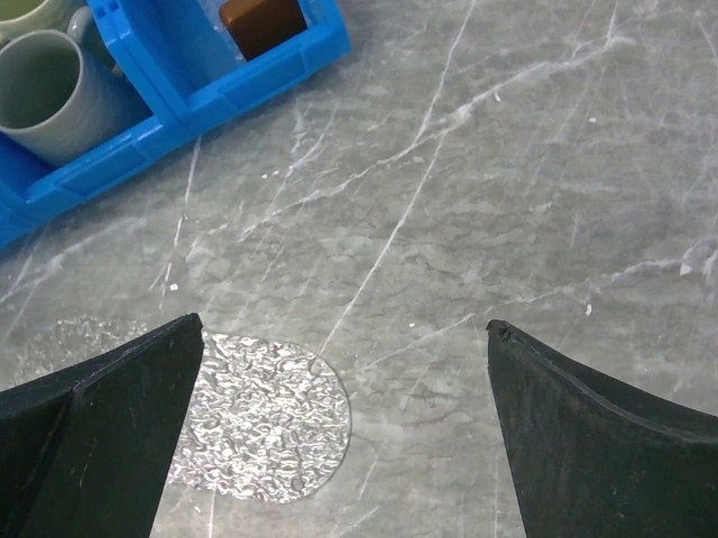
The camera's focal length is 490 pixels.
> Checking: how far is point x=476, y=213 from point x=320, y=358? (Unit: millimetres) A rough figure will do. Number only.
167
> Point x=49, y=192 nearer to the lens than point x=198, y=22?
Yes.
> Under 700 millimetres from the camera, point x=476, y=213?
Yes.
